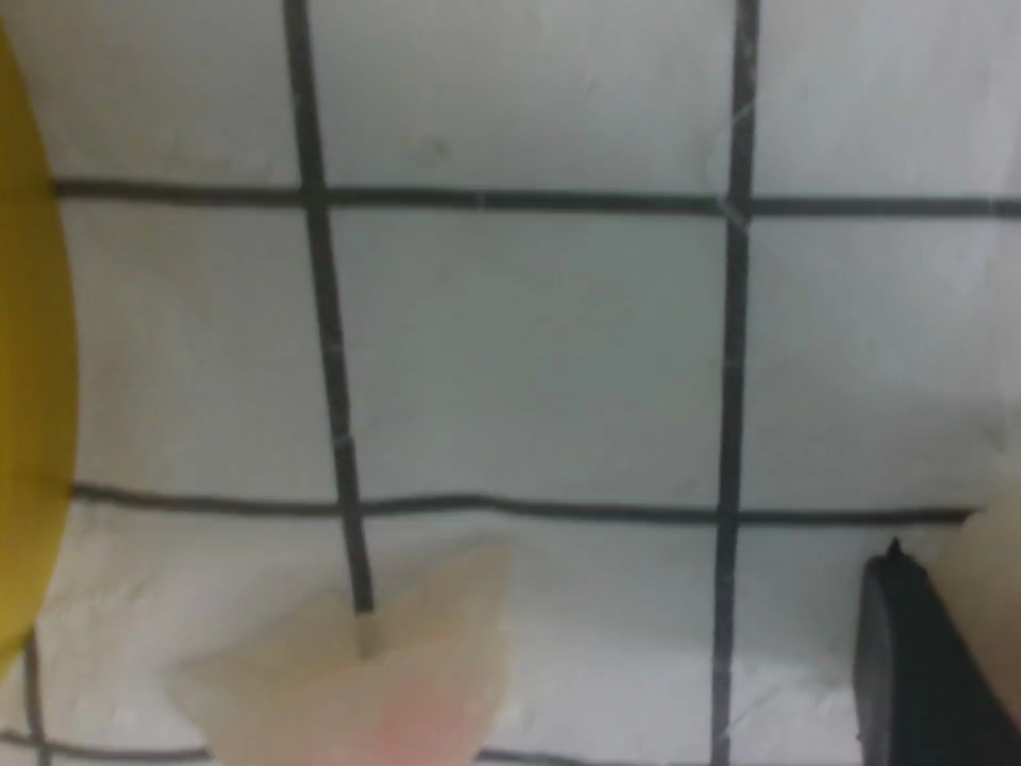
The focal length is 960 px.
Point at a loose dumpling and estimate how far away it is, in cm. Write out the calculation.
Pixel: (391, 682)
Endpoints: (208, 654), (511, 654)
Size in pixels = 511 − 208 = 303 px
Physical size ≈ 4.2 cm
Depth = focal length × physical size / size in pixels = 960 × 4.2 / 303 = 13.3 cm
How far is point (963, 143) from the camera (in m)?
0.109
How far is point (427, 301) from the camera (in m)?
0.117
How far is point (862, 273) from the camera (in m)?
0.114
